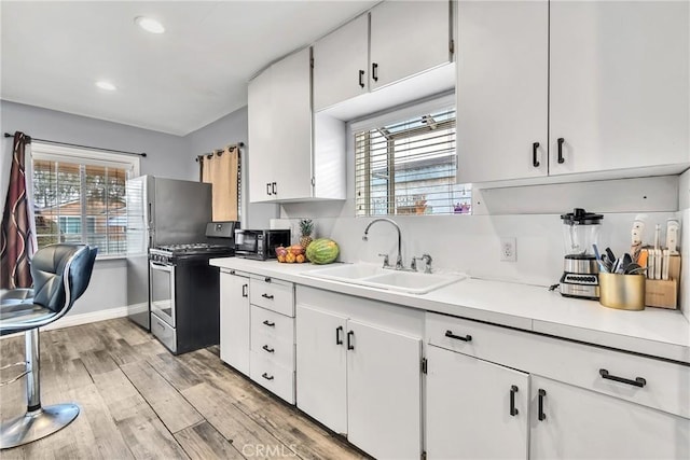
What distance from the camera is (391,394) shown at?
1.44m

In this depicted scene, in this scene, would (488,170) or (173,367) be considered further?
(173,367)

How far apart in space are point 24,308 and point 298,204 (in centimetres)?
186

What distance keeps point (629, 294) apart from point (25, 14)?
3345mm

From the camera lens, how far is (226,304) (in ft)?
8.21

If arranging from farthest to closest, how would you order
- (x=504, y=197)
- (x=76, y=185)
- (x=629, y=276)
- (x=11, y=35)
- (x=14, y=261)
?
(x=76, y=185), (x=14, y=261), (x=11, y=35), (x=504, y=197), (x=629, y=276)

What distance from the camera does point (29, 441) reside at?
1722 mm

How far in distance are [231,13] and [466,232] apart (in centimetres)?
189

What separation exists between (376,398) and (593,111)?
4.80 feet

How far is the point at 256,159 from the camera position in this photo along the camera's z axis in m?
2.71

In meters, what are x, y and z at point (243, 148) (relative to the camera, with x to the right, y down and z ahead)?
(-1.09, -0.88, 3.43)

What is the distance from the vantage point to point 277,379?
205 centimetres

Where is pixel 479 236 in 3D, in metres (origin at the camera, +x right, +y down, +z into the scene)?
(0.73, 0.04, 1.74)

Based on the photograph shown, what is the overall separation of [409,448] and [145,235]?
3406 millimetres

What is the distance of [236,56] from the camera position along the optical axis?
2.39 meters

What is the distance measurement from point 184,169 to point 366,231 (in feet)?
11.1

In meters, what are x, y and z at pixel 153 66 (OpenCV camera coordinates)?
(-1.52, -1.30, 2.54)

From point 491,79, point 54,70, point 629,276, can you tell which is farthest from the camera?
point 54,70

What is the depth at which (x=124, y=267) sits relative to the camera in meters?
4.02

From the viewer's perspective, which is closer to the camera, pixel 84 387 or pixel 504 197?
pixel 504 197

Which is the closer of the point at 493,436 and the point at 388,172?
the point at 493,436

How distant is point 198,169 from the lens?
4.20 meters

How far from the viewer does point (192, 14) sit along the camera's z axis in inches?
75.5
